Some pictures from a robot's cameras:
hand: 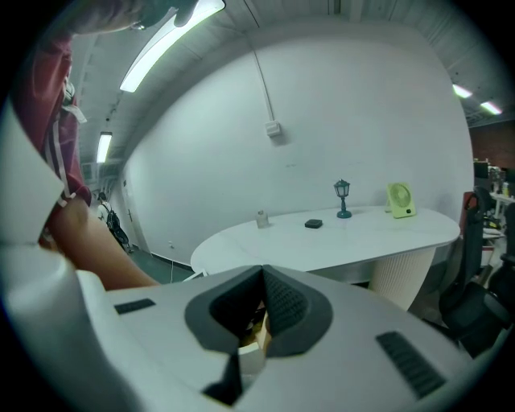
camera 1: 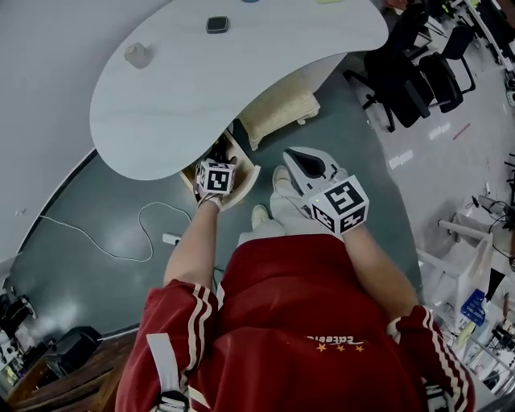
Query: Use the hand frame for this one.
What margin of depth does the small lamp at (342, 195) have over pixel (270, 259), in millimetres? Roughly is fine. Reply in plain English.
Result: Depth difference is 175 millimetres.
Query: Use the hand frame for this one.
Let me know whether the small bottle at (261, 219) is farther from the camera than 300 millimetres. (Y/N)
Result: Y
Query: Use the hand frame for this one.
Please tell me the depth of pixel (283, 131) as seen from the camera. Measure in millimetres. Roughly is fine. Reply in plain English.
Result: 753 millimetres, roughly.
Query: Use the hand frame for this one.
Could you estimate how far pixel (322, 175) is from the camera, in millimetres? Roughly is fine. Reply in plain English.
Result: 738 millimetres, roughly.
